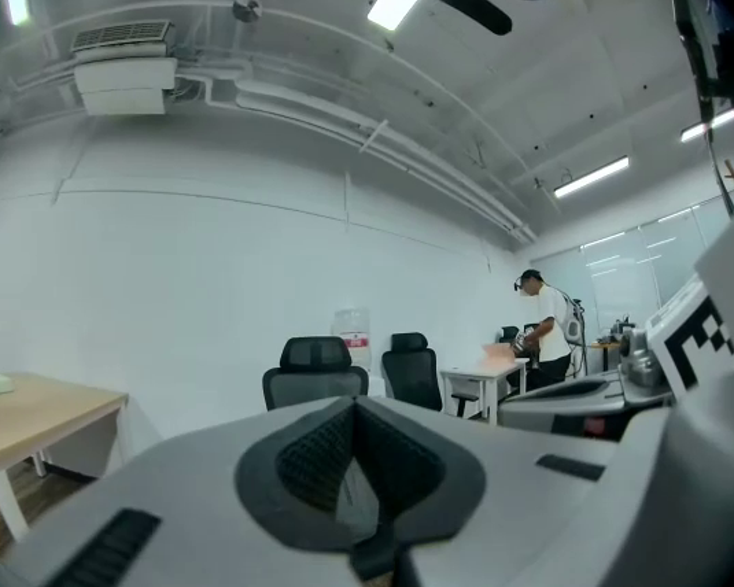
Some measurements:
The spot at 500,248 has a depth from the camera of 129 in.
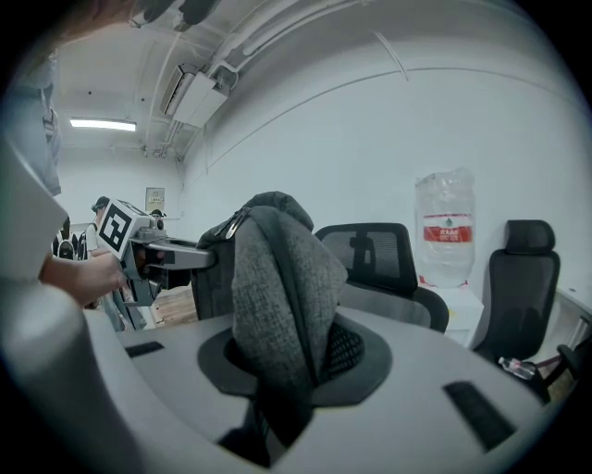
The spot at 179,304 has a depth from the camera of 68 in.
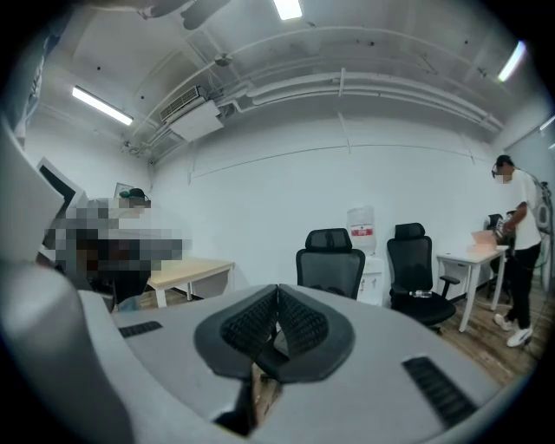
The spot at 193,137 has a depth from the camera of 73 in.
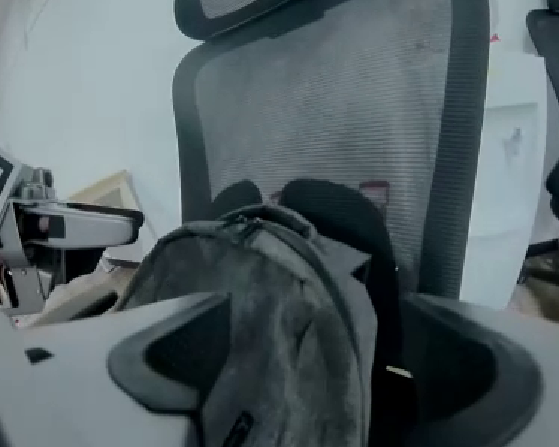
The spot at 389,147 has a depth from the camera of 8 in.
